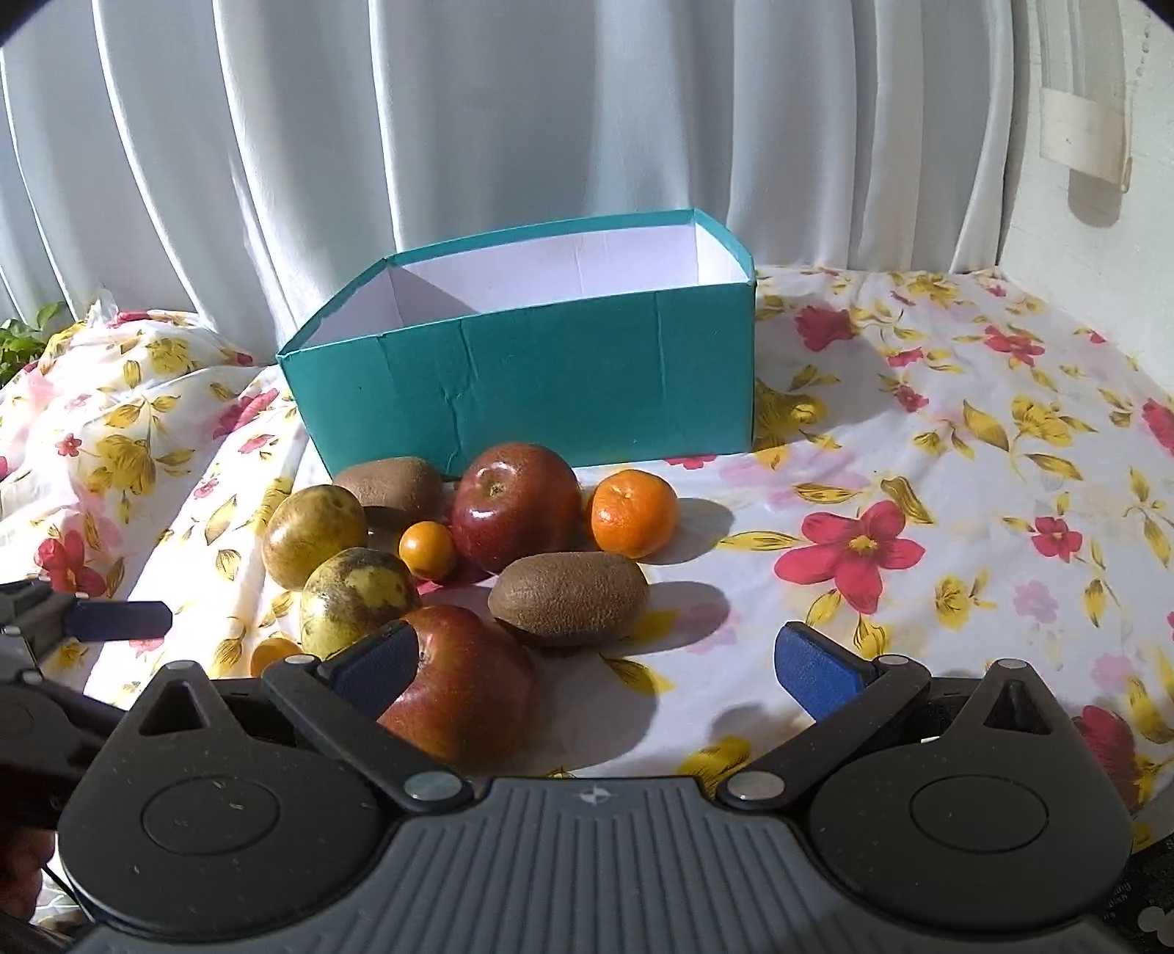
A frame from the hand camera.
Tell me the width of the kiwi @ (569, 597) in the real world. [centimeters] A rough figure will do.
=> 4 centimeters
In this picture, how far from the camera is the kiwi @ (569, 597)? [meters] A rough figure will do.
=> 0.21 meters
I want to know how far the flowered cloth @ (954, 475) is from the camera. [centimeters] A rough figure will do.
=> 29 centimeters
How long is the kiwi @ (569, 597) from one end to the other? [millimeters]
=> 67 millimeters
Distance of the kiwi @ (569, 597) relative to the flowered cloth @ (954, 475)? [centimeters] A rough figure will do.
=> 25 centimeters
